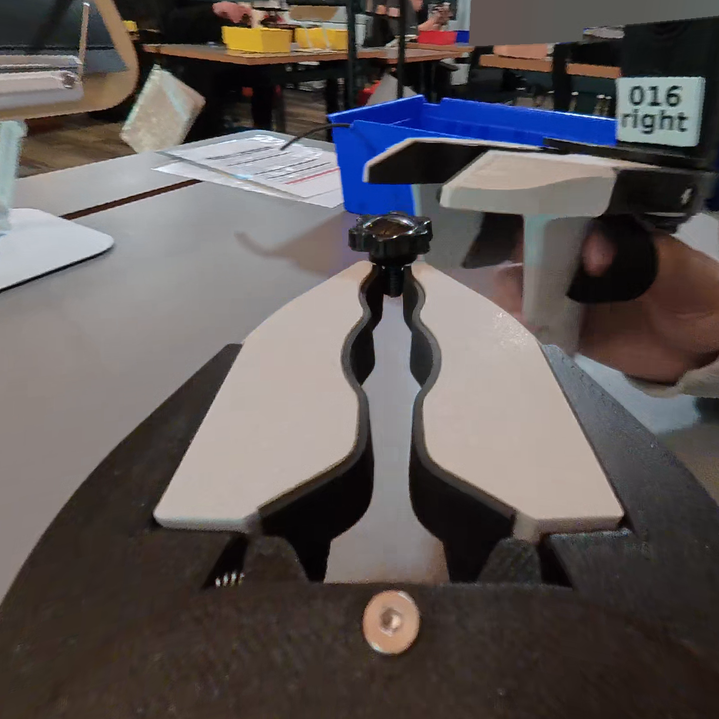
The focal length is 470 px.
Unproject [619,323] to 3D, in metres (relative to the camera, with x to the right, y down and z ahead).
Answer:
(0.125, -0.018, 0.215)

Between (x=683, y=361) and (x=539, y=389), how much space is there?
0.182 m

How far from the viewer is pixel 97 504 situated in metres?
0.072

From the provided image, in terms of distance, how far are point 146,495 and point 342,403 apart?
0.031m

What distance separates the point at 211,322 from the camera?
344 millimetres

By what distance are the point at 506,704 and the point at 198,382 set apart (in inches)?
2.62

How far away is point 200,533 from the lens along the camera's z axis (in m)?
0.068

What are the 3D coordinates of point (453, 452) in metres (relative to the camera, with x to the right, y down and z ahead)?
(0.015, 0.014, 0.075)

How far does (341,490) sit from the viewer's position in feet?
0.240

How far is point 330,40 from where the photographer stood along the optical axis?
258.9 cm

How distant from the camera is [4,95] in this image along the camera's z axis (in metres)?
0.310

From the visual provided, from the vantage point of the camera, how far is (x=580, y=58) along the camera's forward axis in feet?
4.548

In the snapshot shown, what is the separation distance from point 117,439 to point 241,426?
208mm

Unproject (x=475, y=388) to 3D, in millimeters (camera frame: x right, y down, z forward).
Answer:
(21, 5, 84)

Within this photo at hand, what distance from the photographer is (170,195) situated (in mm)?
554

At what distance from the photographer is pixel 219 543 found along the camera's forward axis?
0.219ft

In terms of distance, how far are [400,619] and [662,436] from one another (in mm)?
256

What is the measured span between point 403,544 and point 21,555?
0.499 feet
